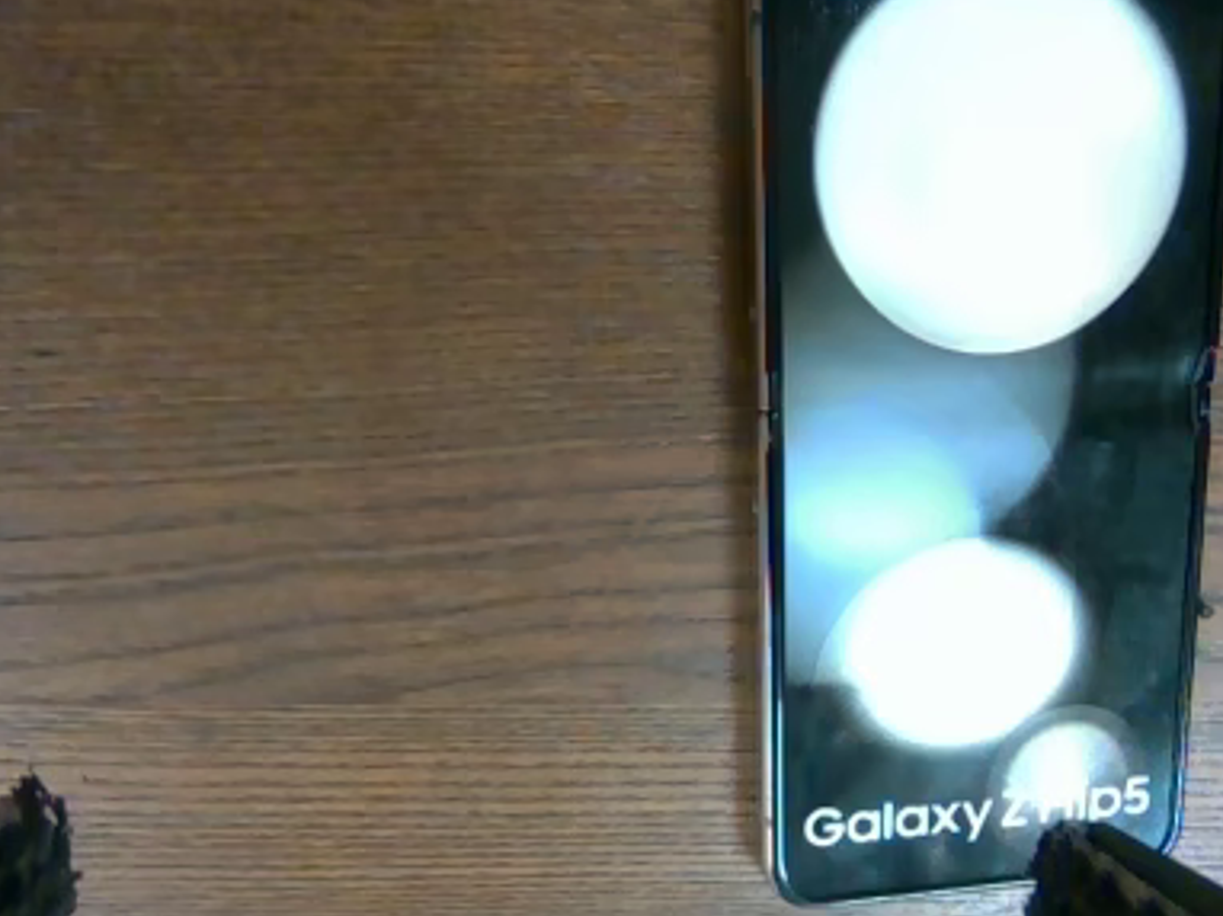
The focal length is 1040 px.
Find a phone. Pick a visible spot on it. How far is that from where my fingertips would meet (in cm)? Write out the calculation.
Where the fingertips would meet: at (562, 870), depth ~ 9.5 cm
Phone: at (994, 65), depth ~ 14.8 cm
Ahead = object depth - fingertip depth = 14.8 - 9.5 = 5.3 cm
Right of the fingertips ~ 6.1 cm
Down from the fingertips ~ -9.6 cm
Straight-line distance = sqrt(ahead**2 + right**2 + down**2) = sqrt(5.3**2 + 6.1**2 + (-9.6)**2) = 12.5 cm
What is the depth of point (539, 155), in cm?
15.1
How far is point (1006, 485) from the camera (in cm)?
16.0
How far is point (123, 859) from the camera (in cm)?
16.5
